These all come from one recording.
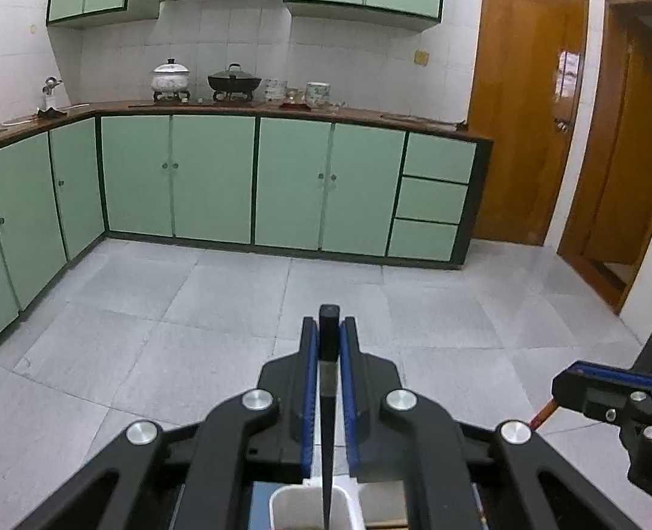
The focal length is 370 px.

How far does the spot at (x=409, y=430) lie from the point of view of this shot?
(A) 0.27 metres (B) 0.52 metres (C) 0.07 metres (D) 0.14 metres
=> C
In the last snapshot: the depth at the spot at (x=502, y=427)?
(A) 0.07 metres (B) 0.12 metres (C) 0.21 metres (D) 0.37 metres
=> A
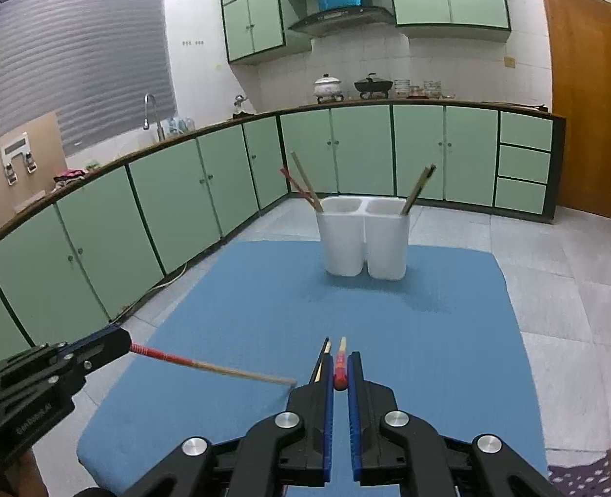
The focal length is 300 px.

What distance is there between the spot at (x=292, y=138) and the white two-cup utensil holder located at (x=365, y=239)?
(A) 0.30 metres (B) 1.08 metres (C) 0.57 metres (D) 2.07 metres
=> D
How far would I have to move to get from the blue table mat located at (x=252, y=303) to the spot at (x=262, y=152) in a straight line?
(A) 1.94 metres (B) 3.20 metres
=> A
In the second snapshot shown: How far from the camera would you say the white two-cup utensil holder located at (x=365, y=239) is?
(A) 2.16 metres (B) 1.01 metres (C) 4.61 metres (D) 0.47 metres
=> D
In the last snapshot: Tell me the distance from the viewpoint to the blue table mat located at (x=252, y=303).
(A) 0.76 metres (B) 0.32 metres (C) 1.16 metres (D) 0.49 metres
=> D
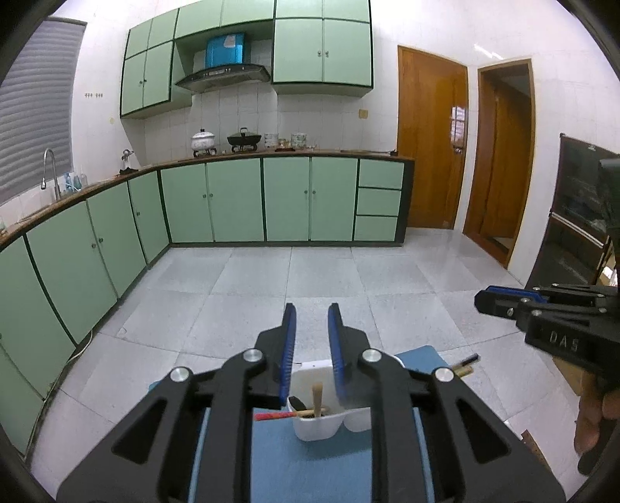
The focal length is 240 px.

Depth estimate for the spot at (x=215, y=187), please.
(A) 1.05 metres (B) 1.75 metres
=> B
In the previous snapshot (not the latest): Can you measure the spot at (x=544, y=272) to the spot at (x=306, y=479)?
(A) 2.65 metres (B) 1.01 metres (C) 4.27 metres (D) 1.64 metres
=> D
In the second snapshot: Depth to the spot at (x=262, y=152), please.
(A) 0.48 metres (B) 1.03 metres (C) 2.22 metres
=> C
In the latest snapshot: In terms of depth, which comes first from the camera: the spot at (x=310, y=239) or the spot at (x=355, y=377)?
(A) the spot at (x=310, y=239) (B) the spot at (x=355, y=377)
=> B
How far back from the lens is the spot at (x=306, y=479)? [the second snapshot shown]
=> 0.06 metres
